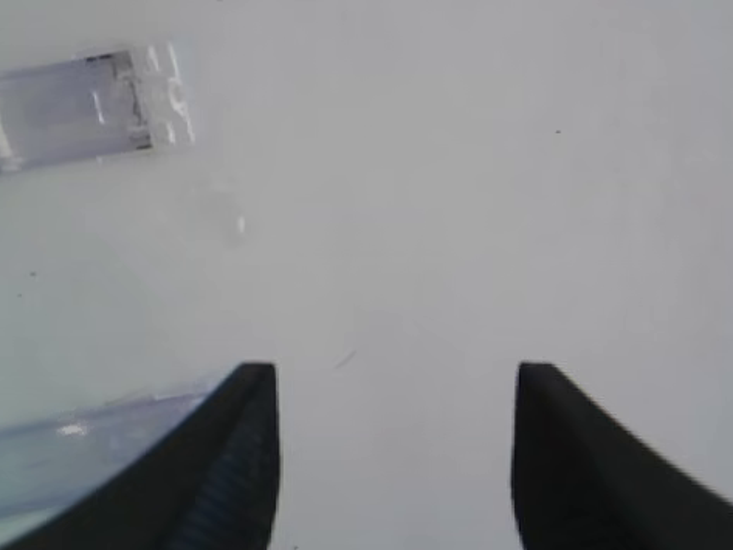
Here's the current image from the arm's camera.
What distance separates pixel (x=465, y=6) from the camera? Use inches.
10.5 inches
Distance of pixel (x=507, y=39) from the lens? Use inches.
10.6 inches
If you measured straight from pixel (x=357, y=116) to pixel (x=211, y=10) with a ruler, what would you get? Use inches.
2.4 inches
Between pixel (x=143, y=473) and pixel (x=211, y=10), what's closest to the camera?
Pixel (x=143, y=473)
